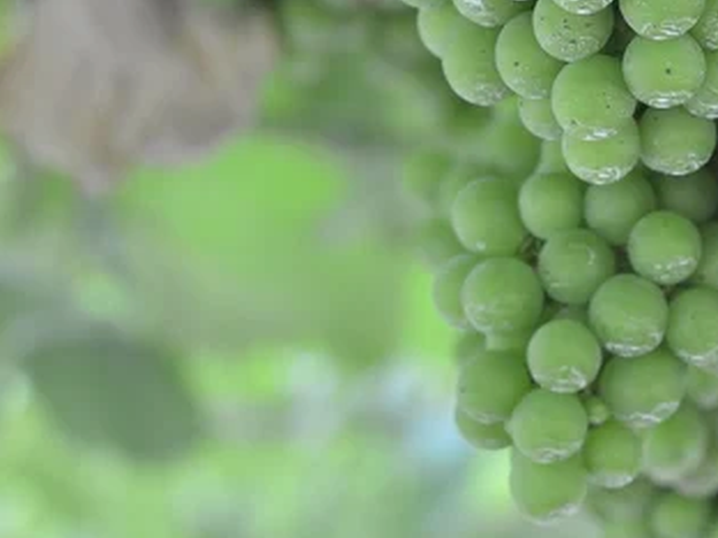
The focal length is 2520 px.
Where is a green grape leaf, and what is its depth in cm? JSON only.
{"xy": [116, 392], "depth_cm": 79.4}
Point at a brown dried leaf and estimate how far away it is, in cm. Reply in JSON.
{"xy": [125, 65], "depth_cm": 62.3}
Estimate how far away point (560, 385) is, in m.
0.415
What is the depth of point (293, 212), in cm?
85.6
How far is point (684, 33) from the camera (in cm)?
39.3
